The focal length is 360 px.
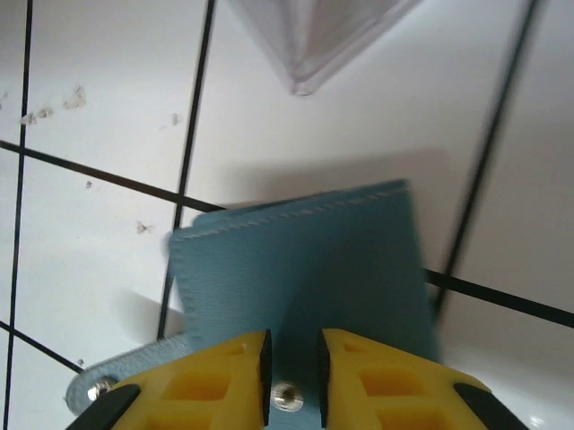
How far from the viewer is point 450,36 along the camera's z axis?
0.323ft

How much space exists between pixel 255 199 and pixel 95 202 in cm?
8.1

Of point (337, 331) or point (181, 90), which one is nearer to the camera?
point (337, 331)

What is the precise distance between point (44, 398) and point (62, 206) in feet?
0.356

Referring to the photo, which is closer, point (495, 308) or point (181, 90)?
point (495, 308)

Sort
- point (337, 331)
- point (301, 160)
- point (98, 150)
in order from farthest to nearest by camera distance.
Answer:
point (98, 150)
point (301, 160)
point (337, 331)

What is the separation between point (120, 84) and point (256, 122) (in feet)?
0.218

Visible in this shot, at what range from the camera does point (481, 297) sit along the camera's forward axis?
10.3cm

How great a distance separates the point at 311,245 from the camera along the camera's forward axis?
0.308 ft

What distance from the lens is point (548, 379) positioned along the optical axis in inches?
3.87

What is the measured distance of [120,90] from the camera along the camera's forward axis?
147 mm

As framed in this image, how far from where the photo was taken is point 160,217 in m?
0.145

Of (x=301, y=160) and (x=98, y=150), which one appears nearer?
(x=301, y=160)

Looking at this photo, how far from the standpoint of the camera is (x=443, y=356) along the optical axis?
0.356 feet

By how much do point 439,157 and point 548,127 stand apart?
27 millimetres

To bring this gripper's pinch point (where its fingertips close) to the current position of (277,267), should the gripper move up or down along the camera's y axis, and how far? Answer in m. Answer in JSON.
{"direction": "up", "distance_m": 0.021}

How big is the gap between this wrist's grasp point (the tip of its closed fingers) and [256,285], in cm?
2.0

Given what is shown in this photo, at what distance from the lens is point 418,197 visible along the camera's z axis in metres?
0.106

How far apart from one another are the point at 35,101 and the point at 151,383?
165 millimetres

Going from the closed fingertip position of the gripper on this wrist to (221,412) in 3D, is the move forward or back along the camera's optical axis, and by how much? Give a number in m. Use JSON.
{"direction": "back", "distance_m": 0.037}

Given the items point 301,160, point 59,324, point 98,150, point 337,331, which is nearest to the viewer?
point 337,331

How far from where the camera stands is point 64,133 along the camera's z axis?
162 mm

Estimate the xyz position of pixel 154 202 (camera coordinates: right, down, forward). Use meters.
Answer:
(-0.054, -0.007, 0.146)

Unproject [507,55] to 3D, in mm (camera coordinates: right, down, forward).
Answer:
(59, -44, 94)

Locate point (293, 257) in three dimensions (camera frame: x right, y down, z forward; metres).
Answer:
(0.002, 0.010, 0.095)

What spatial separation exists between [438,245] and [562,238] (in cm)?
3.1

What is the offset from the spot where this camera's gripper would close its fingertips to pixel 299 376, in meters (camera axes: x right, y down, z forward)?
(0.001, 0.009, 0.005)
